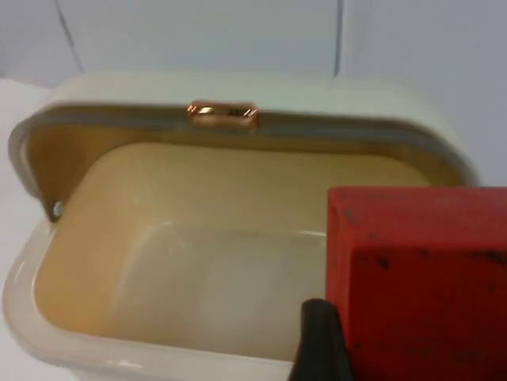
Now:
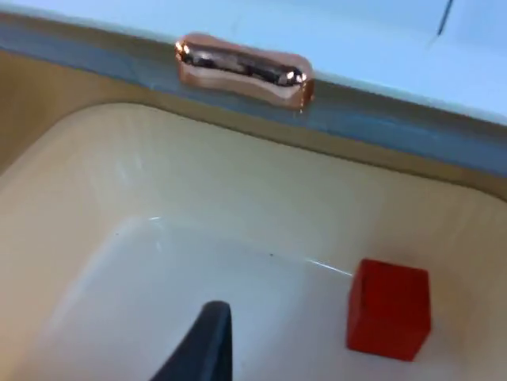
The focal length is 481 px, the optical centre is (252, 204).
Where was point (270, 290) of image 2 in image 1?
[263, 257]
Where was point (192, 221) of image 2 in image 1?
[196, 220]
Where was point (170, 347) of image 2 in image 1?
[201, 308]
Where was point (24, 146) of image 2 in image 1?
[78, 184]
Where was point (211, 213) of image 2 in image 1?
[209, 211]
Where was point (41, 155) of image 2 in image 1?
[89, 188]
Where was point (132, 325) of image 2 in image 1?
[170, 299]
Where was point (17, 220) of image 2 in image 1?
[82, 235]
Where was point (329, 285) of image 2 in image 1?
[305, 245]
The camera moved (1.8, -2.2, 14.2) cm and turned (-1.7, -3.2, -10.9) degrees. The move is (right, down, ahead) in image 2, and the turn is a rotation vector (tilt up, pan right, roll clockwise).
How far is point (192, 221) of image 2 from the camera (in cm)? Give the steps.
In image 1: (196, 220)
Lens distortion: small
Corrected for the turn = (196, 220) rotated by (1.7, 3.2, 10.9) degrees = (222, 197)
Shift in x = 222 - 192 = 30 px
Pixels from centre = 222 - 252 = -30 px
Depth = (focal length · move right - pixels from centre · move ahead) / shift = (481 · 1.8 - (-30) · 14.2) / 30 = (865.8 - (-426)) / 30 = 1291.8 / 30 = 43.1 cm
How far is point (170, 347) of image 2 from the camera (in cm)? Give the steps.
In image 1: (201, 308)
Lens distortion: small
Corrected for the turn = (201, 308) rotated by (1.7, 3.2, 10.9) degrees = (211, 284)
Shift in y = 284 - 347 = -63 px
Pixels from centre = 284 - 204 = 80 px
Depth = (focal length · move down - pixels from centre · move ahead) / shift = (481 · (-2.2) - 80 · 14.2) / (-63) = (-1058.2 - 1136) / (-63) = -2194.2 / (-63) = 34.8 cm
